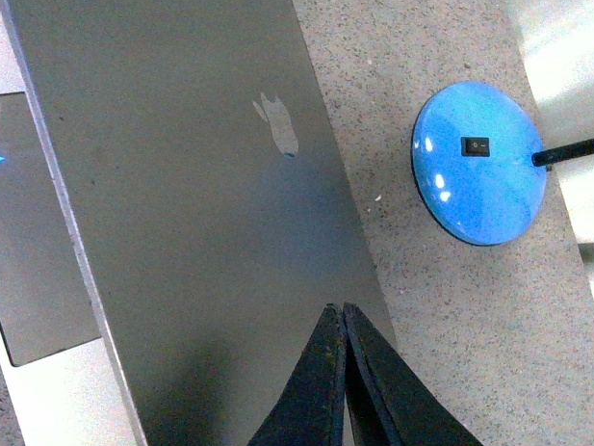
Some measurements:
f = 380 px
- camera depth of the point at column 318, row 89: 272 millimeters
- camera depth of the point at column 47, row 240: 199 millimeters
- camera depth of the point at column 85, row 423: 194 millimeters
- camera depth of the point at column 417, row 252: 294 millimeters
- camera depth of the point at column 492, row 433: 297 millimeters
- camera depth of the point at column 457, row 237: 311 millimeters
